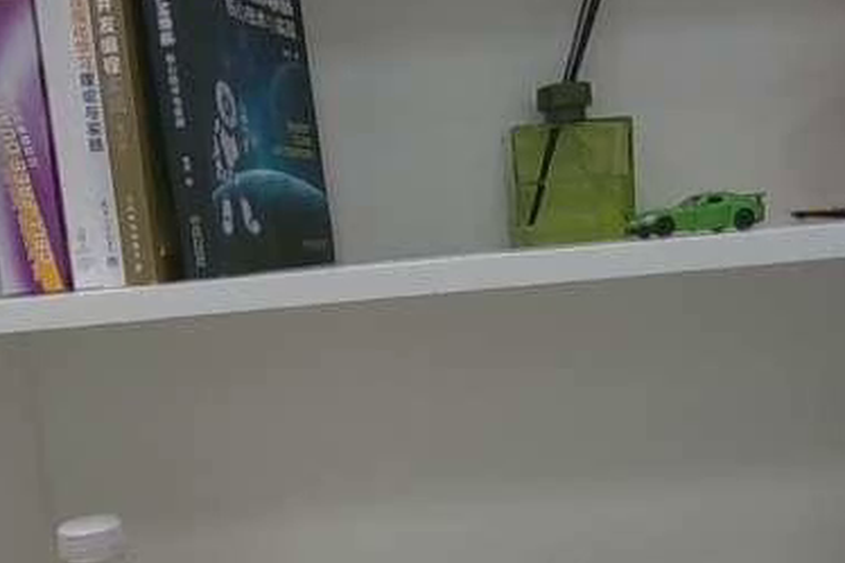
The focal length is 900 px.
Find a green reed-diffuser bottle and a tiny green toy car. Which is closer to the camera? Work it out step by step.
Green reed-diffuser bottle: at (572, 161), depth ≈ 66.2 cm
Tiny green toy car: at (717, 211), depth ≈ 52.4 cm
Depths: 52.4 < 66.2
Answer: tiny green toy car
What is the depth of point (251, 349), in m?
0.724
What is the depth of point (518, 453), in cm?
73.6
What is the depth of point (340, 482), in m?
0.742
